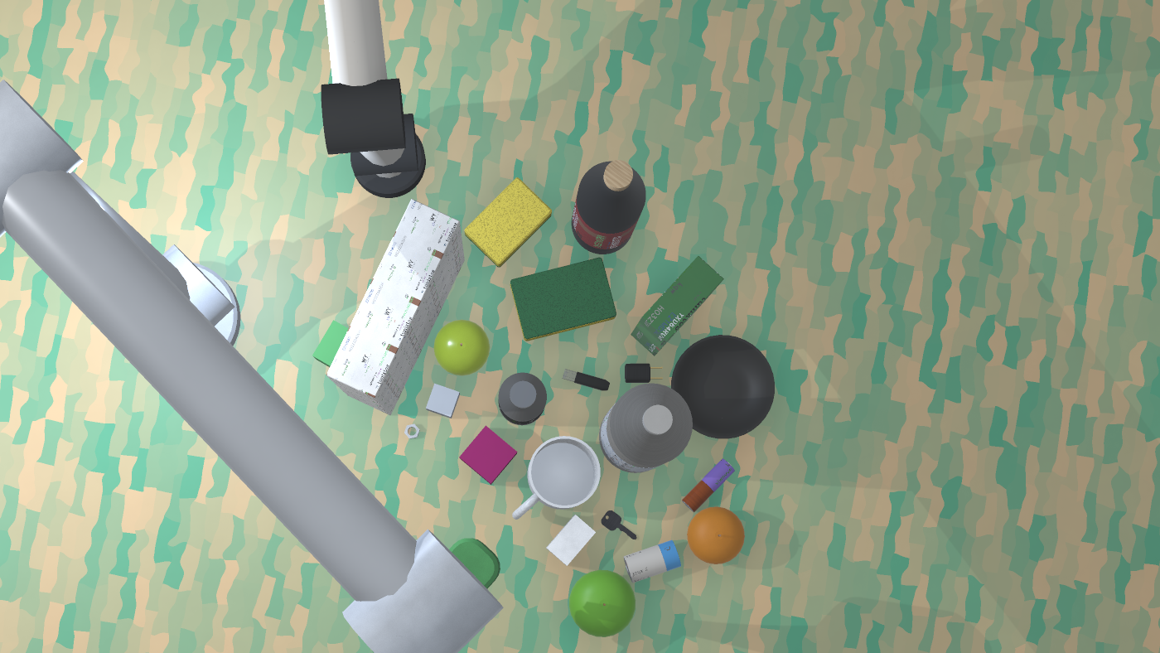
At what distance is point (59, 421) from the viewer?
213.8 cm

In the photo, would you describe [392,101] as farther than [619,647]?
No

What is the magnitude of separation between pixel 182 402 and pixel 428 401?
543mm

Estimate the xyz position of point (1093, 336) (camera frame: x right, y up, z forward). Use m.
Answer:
(0.626, -0.013, 2.205)

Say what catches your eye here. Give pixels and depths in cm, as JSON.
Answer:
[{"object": "mug", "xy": [561, 475], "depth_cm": 215.3}, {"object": "block", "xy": [570, 539], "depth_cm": 211.5}]

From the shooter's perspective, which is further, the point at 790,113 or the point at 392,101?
the point at 790,113

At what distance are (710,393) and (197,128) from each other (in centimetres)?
69.7

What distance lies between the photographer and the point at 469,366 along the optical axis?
2117 mm

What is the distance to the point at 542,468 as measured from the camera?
2153 millimetres

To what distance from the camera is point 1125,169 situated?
2.231 meters

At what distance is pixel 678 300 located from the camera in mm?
2006

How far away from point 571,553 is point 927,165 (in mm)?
646

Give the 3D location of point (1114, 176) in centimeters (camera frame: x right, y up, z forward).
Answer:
(65.8, 18.4, 222.9)

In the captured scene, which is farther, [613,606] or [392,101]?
[613,606]

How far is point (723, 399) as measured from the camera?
2.172 metres

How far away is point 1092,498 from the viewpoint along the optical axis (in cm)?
218.2

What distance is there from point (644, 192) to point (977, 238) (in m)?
0.466

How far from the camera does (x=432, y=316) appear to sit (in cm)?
210.6
